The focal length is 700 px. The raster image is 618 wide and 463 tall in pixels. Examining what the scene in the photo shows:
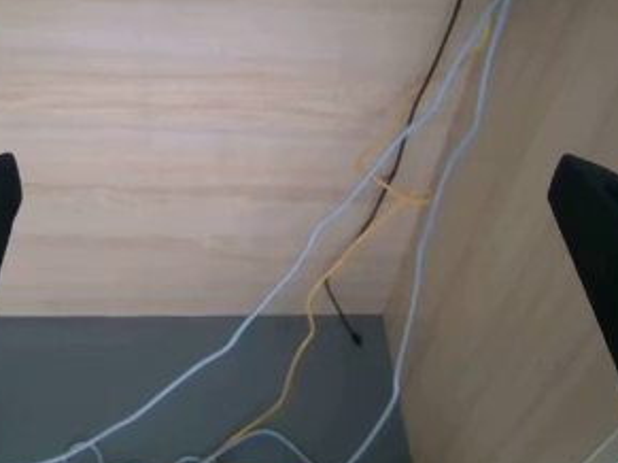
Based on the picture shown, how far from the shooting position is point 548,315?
720 mm

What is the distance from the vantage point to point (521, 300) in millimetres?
770

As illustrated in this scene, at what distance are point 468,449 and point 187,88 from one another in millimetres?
558

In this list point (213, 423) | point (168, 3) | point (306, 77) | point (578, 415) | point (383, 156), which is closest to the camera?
point (578, 415)

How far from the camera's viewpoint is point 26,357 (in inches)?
42.26

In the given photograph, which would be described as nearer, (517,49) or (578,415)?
(578,415)

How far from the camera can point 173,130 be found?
888 millimetres

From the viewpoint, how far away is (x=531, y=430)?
75.7 cm

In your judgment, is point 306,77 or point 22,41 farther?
point 306,77

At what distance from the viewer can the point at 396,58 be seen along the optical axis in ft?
2.788

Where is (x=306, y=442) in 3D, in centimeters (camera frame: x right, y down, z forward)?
(-0.9, 31.9, 107.9)

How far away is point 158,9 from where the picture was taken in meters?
0.759

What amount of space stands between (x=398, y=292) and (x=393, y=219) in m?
0.156

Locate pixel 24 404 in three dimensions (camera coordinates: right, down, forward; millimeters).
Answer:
(-433, 263, 1037)

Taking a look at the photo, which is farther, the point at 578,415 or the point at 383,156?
the point at 383,156

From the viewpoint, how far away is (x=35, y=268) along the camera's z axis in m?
1.051

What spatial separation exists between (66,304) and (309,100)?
543 millimetres

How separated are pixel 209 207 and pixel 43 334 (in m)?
0.360

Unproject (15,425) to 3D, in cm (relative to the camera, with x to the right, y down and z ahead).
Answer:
(-43.8, 29.0, 101.8)

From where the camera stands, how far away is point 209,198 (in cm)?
98.5

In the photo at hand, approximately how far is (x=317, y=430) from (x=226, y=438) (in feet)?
0.459

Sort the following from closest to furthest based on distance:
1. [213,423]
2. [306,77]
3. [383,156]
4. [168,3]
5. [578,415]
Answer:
[578,415] → [168,3] → [306,77] → [383,156] → [213,423]

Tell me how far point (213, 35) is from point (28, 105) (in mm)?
246
